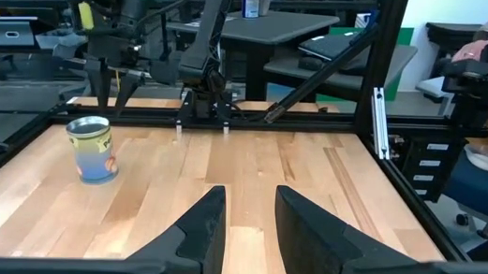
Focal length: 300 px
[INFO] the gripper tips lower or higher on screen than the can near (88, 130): lower
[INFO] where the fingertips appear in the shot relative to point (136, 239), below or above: above
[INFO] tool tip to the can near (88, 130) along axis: 374 millimeters
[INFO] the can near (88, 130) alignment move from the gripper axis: left: 228 millimeters / down: 91 millimeters
